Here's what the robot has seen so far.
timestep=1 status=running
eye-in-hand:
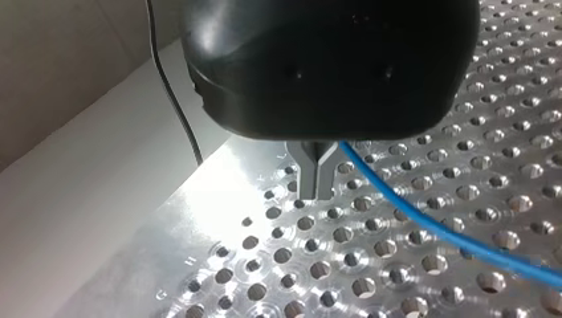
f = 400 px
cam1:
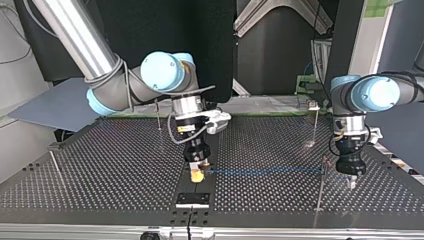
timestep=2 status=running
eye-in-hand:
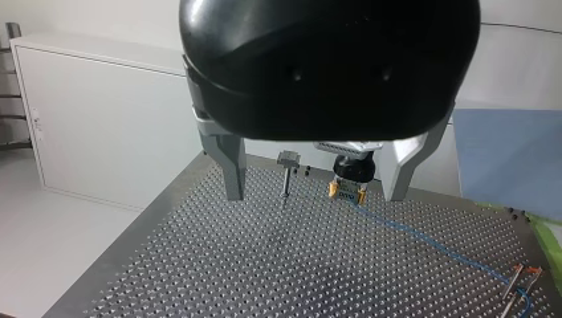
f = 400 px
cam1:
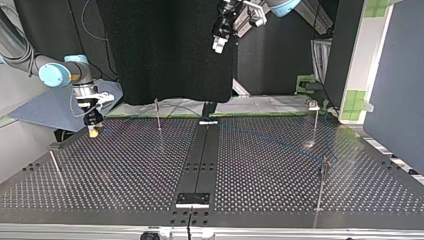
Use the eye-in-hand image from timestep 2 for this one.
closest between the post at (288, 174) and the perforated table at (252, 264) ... perforated table
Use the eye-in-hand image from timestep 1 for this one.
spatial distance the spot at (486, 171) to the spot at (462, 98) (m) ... 0.06
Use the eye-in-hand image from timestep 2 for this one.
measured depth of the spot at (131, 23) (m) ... 1.69
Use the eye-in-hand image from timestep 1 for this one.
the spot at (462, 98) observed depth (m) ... 0.22
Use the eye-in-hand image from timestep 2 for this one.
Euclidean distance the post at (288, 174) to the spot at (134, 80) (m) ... 0.96
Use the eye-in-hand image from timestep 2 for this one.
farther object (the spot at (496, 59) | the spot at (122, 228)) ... spot at (122, 228)
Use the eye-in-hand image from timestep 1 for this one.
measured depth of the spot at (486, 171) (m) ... 0.18
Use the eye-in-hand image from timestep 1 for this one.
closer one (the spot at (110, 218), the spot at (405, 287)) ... spot at (405, 287)
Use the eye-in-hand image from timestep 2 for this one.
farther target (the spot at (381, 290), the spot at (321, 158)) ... spot at (321, 158)
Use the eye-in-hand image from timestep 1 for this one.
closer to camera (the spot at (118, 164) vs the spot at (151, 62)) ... spot at (118, 164)
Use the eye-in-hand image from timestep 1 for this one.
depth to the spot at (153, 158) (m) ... 1.68
